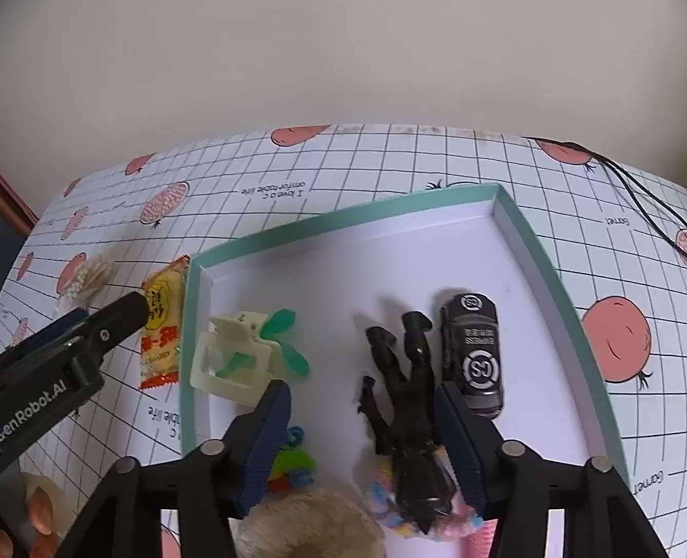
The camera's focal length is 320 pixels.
Going by depth from the camera, is the black toy car at (475, 357) the nearer one relative to the point at (453, 195)? True or false?

True

How much deeper does the point at (117, 156) sit in the image than the point at (448, 341)?

Approximately 29.7 centimetres

i need the depth for the point at (614, 168)

Approximately 22.0 centimetres

From where this photo was taken, how far away is the point at (593, 405)?

Approximately 12.0 centimetres

